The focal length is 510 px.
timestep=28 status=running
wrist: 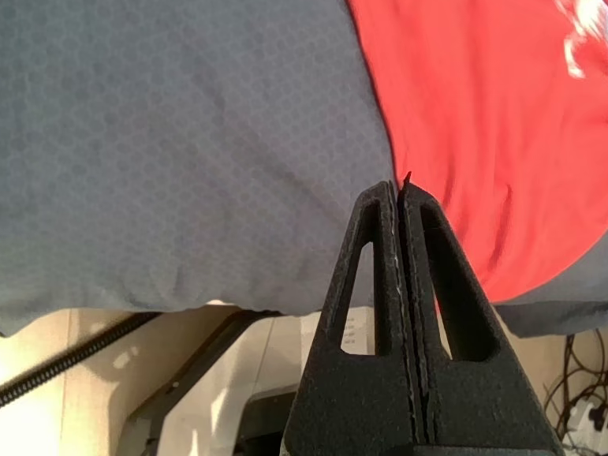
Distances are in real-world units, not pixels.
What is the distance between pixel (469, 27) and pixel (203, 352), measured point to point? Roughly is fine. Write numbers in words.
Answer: Forty-eight centimetres
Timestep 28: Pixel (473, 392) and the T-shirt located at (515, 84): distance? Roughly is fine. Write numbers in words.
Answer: Thirty-four centimetres
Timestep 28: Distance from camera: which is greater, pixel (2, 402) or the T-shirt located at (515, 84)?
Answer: Pixel (2, 402)
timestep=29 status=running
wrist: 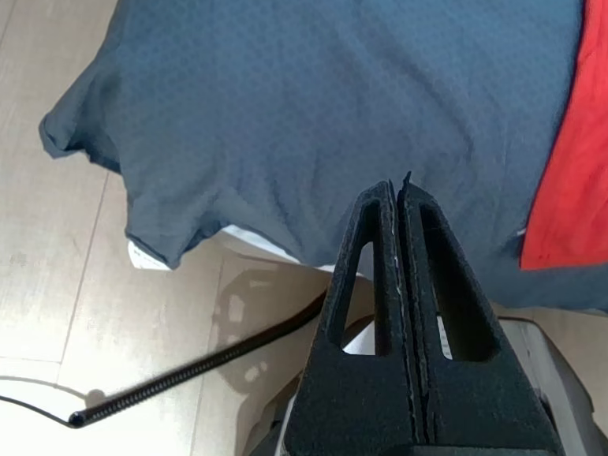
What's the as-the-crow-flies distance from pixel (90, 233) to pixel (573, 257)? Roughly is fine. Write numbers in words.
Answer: Seventy centimetres
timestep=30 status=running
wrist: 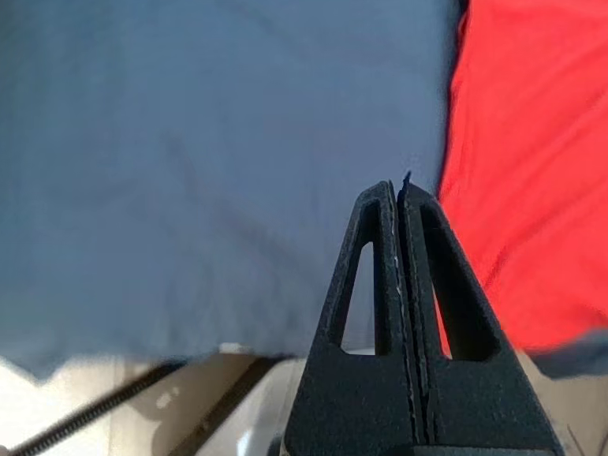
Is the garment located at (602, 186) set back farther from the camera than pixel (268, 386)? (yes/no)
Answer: No
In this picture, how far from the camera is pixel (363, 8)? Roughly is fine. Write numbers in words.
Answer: Thirty-five centimetres
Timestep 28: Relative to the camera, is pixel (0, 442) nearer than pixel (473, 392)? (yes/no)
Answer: No
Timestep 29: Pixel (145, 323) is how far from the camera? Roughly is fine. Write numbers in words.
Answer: Eighty-three centimetres
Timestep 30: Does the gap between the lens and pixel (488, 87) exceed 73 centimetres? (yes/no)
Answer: No
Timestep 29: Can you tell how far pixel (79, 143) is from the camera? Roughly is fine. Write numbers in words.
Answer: Forty-one centimetres
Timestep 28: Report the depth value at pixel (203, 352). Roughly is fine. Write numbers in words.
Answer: Sixty-four centimetres
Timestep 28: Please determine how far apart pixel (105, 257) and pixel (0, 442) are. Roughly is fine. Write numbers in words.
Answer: Sixty-three centimetres
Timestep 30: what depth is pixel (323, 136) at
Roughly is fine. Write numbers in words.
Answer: Thirty-four centimetres
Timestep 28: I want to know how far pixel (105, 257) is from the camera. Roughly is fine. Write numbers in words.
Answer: Twenty-nine centimetres
